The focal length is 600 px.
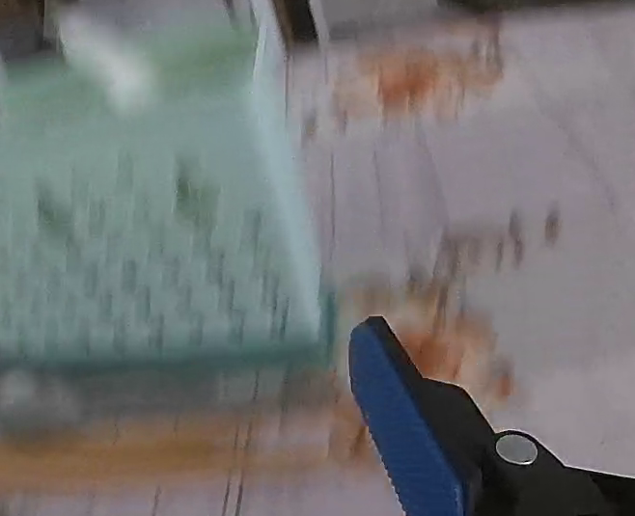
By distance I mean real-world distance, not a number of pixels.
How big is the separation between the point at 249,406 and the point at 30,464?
4.37 inches

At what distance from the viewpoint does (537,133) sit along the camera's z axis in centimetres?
37.8

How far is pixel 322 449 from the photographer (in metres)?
0.243

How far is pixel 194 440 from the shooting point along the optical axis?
0.255m

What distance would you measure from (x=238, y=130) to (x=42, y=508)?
0.191m

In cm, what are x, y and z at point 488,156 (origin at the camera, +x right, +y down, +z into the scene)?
(11.3, -6.2, 37.1)

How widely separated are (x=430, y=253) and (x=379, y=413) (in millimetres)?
220

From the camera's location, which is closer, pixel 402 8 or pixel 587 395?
pixel 587 395

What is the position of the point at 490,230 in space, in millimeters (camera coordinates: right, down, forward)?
(97, -13, 321)

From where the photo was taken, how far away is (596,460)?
0.211 m

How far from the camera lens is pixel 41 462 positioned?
0.829 feet

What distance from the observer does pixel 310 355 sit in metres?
0.264

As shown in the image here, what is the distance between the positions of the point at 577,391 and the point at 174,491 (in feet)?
0.579

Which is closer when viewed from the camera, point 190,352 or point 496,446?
point 496,446

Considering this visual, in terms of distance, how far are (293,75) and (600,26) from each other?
0.296m

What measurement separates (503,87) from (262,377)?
296 mm

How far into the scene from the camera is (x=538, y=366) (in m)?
0.251

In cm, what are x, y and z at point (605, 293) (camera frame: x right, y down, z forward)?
(14.5, 2.1, 27.1)

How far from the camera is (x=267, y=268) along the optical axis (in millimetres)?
229

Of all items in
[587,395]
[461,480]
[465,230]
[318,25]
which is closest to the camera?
[461,480]

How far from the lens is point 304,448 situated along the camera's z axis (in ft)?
0.802

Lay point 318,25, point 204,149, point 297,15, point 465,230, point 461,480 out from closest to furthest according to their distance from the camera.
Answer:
point 461,480
point 204,149
point 465,230
point 318,25
point 297,15

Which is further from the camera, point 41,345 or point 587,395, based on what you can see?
point 41,345
